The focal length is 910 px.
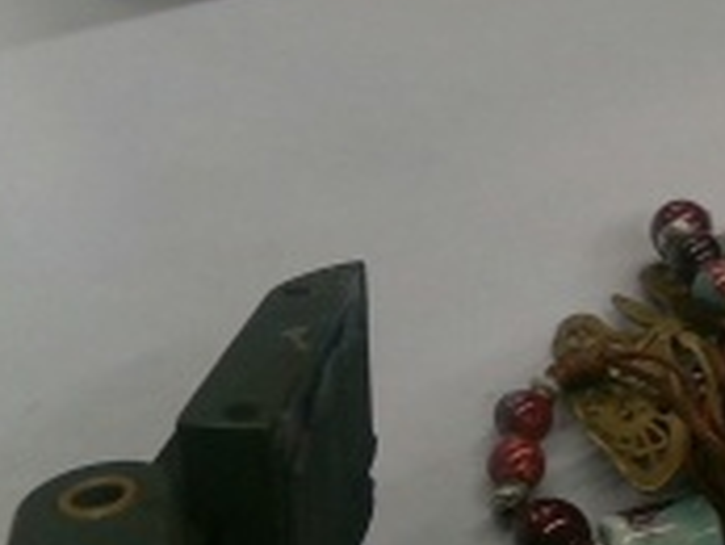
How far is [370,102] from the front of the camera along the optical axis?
17.2 cm

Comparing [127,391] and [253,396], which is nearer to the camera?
[253,396]

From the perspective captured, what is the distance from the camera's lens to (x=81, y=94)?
0.564 feet

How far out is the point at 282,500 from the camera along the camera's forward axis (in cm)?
6.9

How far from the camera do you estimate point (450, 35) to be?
0.184 meters

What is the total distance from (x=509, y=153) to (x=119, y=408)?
80 millimetres

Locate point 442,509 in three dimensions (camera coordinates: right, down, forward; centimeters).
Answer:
(1.1, 3.3, 12.4)

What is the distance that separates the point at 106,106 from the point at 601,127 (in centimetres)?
8.9

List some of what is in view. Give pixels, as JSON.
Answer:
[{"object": "bracelet", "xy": [660, 425]}]

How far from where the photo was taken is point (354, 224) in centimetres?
15.5

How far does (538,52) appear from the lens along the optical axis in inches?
7.18

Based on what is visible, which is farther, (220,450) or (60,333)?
(60,333)

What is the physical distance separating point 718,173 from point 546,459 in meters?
0.070

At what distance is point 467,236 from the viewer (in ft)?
0.503

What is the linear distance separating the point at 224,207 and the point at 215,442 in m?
0.091

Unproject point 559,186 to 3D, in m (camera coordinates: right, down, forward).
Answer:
(0.035, -0.015, 0.161)

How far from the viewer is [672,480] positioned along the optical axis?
0.390ft

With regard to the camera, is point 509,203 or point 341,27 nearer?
point 509,203
